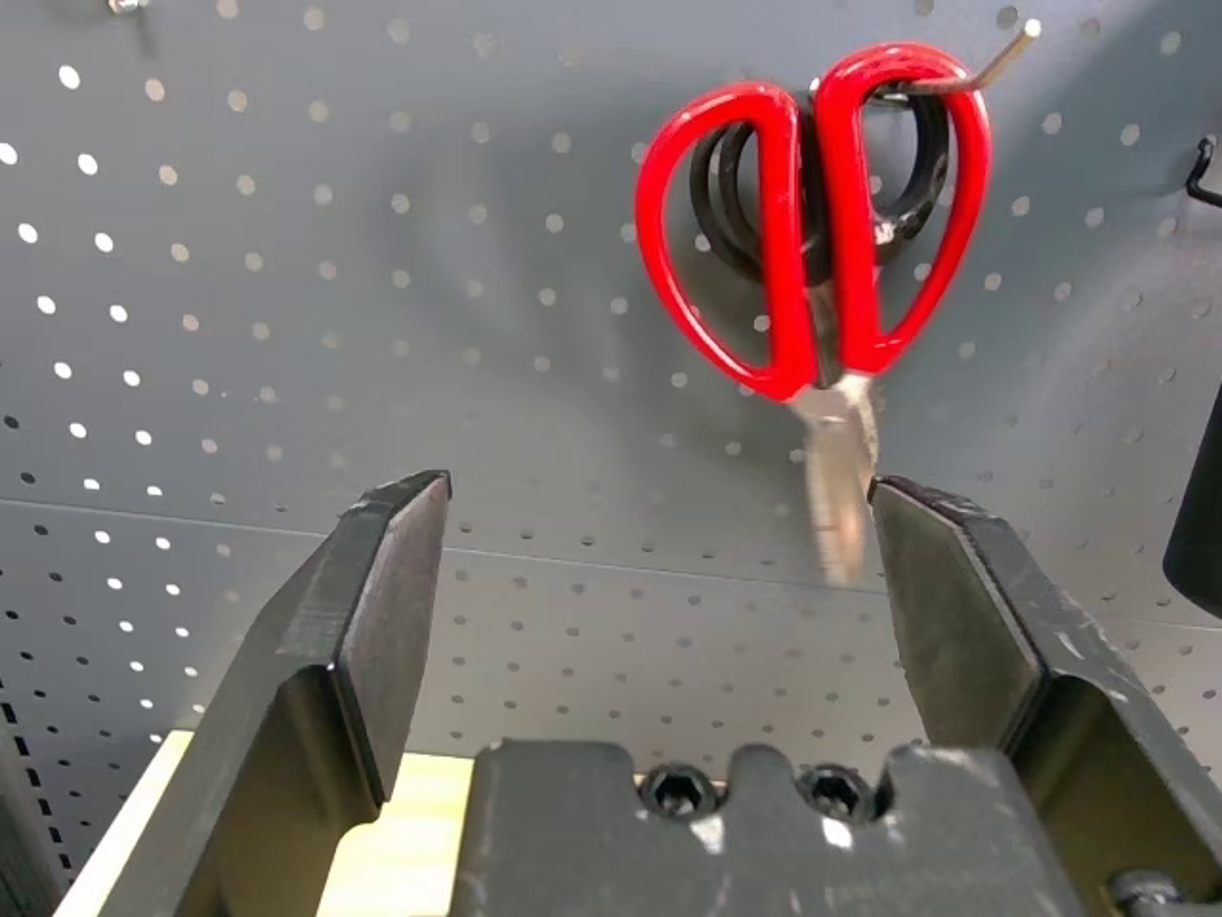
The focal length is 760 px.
To drag the red-handled scissors across to the red handle, does it go up or down in the image?
(A) down (B) up
(B)
Does the width of the red handle fall short of 1.7cm?
(A) Yes (B) No
(B)
Which horizontal direction must the red-handled scissors itself travel to be centred in the picture?
(A) right (B) left
(B)
